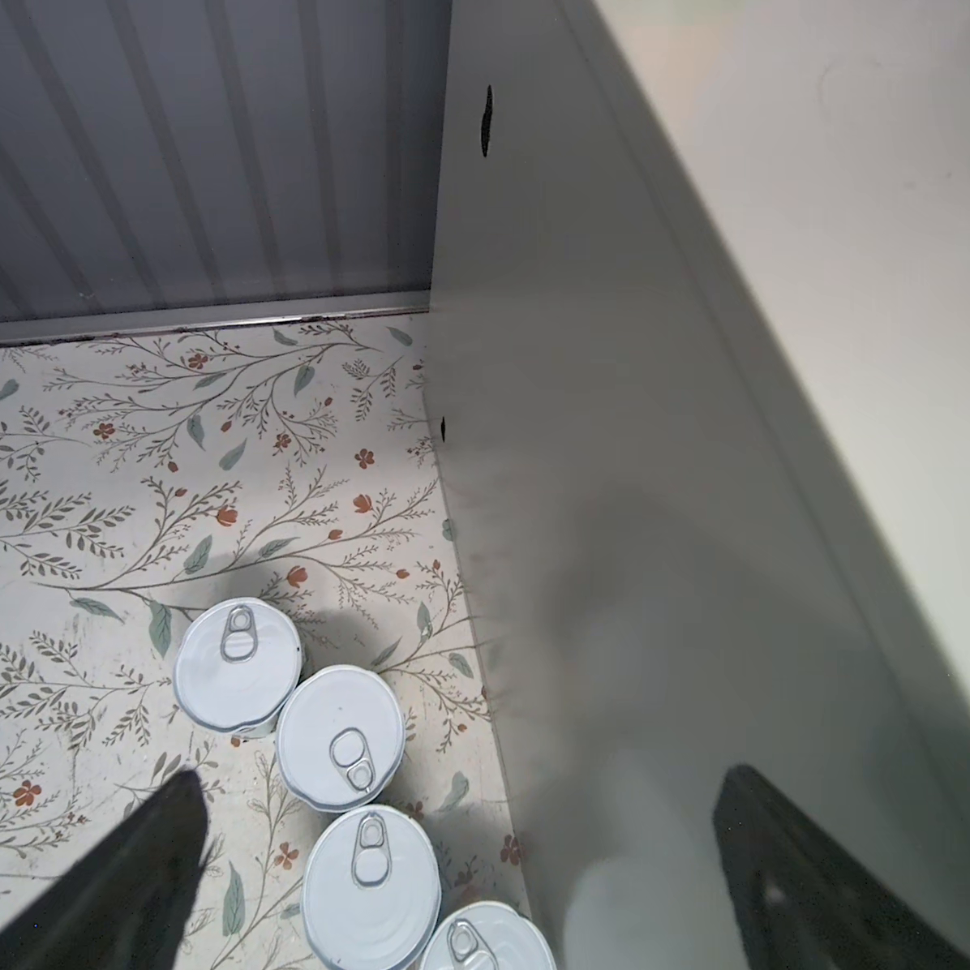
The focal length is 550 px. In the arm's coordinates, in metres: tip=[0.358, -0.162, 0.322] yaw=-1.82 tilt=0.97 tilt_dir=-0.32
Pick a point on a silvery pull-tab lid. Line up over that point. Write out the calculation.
Silvery pull-tab lid: at (339, 724)
Going straight down, the gripper lands at: (410, 804)
Error right in the image ≈ -0.045 m
Error up in the image ≈ 0.040 m
Image right, in the arm's axes = (cos(yaw), sin(yaw)) = (cos(-1.82), sin(-1.82)) = (-0.247, -0.969)
Image up, in the arm's axes = (-sin(yaw), cos(yaw)) = (0.969, -0.247)
Move = error right × image right + error up × image up = -0.045 × (-0.247, -0.969) + 0.040 × (0.969, -0.247) = (0.050, 0.034) m
New position = tip + move = (0.358, -0.162) + (0.050, 0.034) = (0.408, -0.128) m
Length of the move = √(0.050² + 0.034²) = 0.060 m
Lined up before the move (within 0.02 m)? 0.060 ≥ 0.02, so no
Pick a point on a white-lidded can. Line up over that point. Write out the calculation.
White-lidded can: at (371, 869)
Going straight down, the gripper lands at: (410, 804)
Error right in the image ≈ -0.021 m
Error up in the image ≈ -0.029 m
Image right, in the arm's axes = (cos(yaw), sin(yaw)) = (cos(-1.82), sin(-1.82)) = (-0.247, -0.969)
Image up, in the arm's axes = (-sin(yaw), cos(yaw)) = (0.969, -0.247)
Move = error right × image right + error up × image up = -0.021 × (-0.247, -0.969) + (-0.029) × (0.969, -0.247) = (-0.023, 0.028) m
New position = tip + move = (0.358, -0.162) + (-0.023, 0.028) = (0.335, -0.134) m
Length of the move = √((-0.023)² + 0.028²) = 0.036 m
Lined up before the move (within 0.02 m)? 0.036 ≥ 0.02, so no
